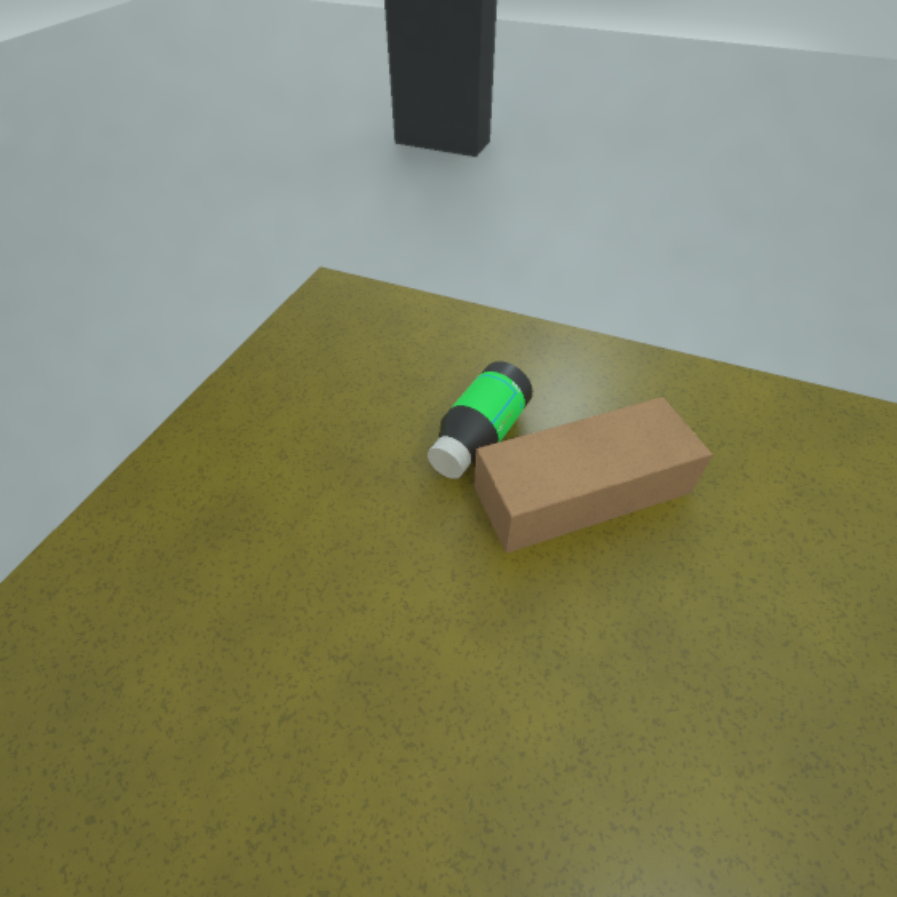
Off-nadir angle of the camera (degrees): 40
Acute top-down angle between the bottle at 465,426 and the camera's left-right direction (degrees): 58
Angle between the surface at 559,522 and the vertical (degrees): 0
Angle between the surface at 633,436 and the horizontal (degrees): 0
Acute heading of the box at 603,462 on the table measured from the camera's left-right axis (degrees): 20
